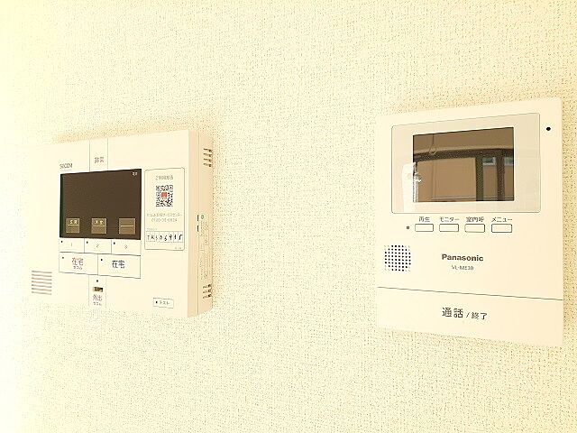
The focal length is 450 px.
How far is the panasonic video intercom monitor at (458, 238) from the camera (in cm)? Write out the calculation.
Endpoints: (469, 106), (469, 337)
True size ~ 17.8 cm
Size in pixels = 337 - 106 = 231 px
Distance from the camera = focal length * true size / size in pixels = 450 * 17.8 / 231 = 34.7 cm
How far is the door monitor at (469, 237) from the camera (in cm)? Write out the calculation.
Endpoints: (477, 105), (477, 339)
True size ~ 18.0 cm
Size in pixels = 339 - 105 = 234 px
Distance from the camera = focal length * true size / size in pixels = 450 * 18.0 / 234 = 34.6 cm
